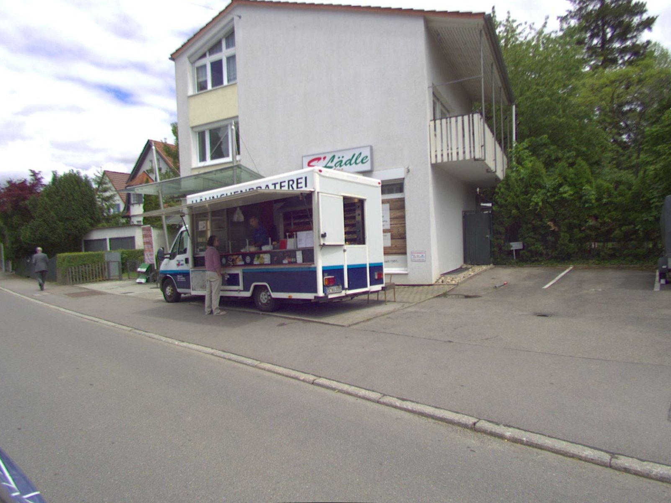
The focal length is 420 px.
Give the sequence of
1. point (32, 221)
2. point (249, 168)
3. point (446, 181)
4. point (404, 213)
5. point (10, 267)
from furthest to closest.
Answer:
1. point (10, 267)
2. point (32, 221)
3. point (249, 168)
4. point (446, 181)
5. point (404, 213)

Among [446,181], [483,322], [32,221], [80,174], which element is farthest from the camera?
[80,174]

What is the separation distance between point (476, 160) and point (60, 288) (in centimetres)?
1702

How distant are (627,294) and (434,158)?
5.81m

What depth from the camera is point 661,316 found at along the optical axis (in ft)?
23.1

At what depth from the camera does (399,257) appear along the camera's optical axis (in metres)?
12.7

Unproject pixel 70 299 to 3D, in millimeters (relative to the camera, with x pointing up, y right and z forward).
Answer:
(-1548, -8838, 13841)

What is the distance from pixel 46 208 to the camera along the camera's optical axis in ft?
77.4

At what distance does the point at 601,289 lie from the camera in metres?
10.1

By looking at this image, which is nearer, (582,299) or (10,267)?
(582,299)

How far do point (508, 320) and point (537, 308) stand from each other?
1657 millimetres

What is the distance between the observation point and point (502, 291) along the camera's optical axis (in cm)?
1078

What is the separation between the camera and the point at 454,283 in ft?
40.0

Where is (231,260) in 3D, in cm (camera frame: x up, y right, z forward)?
(-21, -235, 944)

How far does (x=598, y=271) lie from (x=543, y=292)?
392 centimetres

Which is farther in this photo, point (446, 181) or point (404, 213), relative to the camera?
point (446, 181)

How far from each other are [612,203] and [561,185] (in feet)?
5.11

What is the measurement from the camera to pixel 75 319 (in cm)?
1004

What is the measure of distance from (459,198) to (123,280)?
15258 millimetres

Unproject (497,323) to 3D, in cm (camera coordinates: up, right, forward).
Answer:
(-117, 271, 705)

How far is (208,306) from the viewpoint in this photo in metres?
9.18

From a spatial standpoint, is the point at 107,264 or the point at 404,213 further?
the point at 107,264

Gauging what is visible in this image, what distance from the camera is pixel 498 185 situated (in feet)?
60.2
